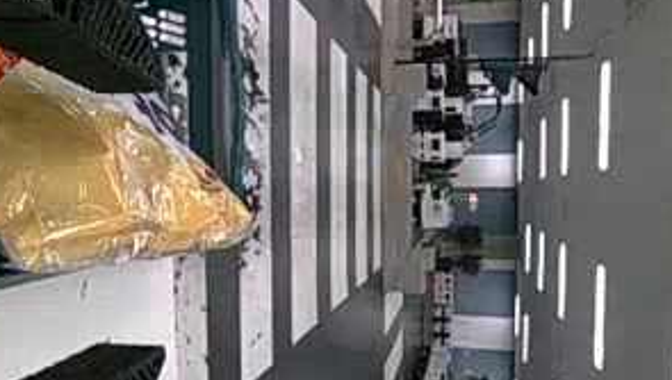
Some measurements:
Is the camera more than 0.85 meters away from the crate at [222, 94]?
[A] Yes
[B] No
[B]
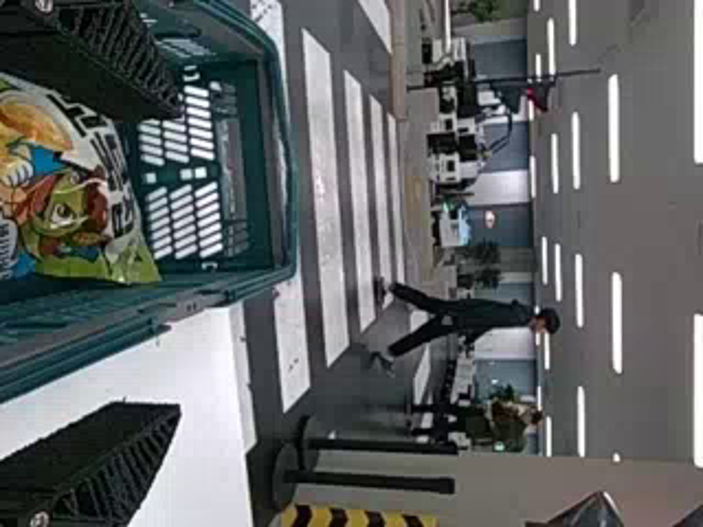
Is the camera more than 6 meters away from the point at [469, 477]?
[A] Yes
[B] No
[B]
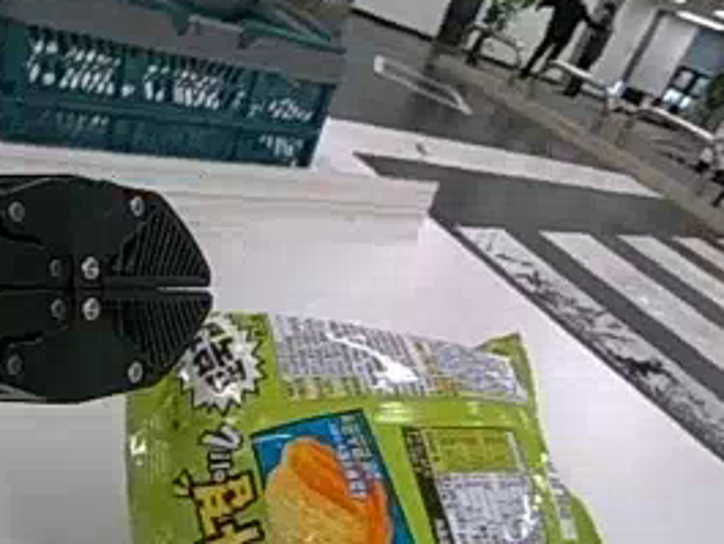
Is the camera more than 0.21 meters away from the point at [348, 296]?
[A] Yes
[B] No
[A]
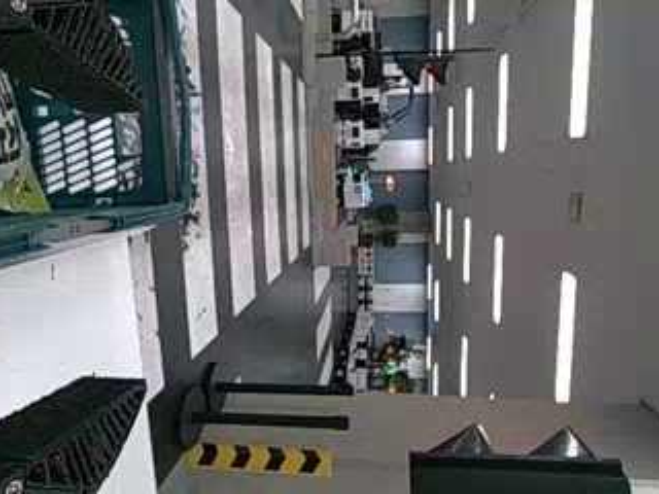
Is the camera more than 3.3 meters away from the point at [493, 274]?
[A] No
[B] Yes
[B]
